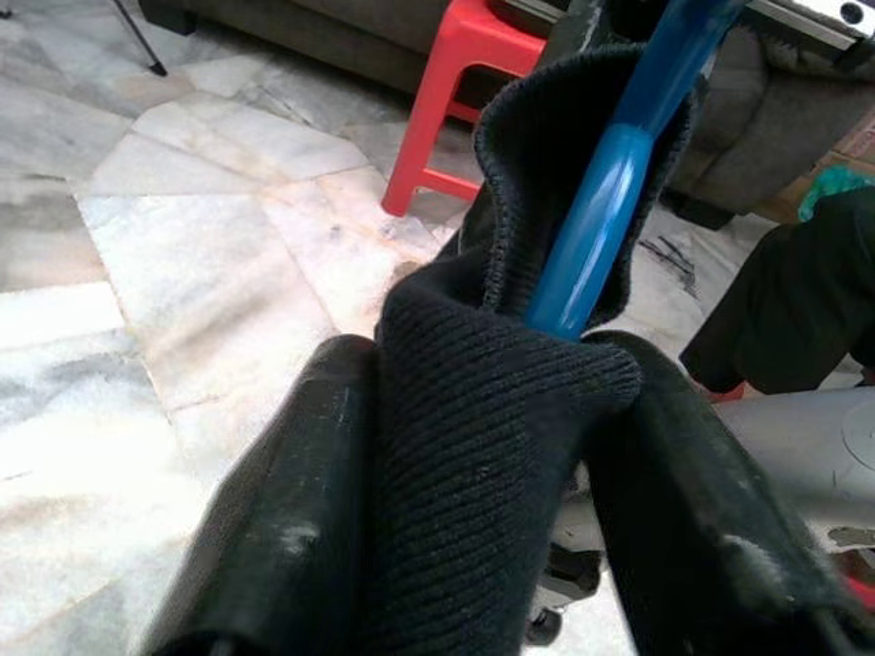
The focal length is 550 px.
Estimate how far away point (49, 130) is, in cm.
106.2
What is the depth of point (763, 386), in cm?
80.4
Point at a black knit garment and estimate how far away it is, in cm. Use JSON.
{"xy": [494, 403], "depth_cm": 6.2}
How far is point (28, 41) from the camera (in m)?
1.196
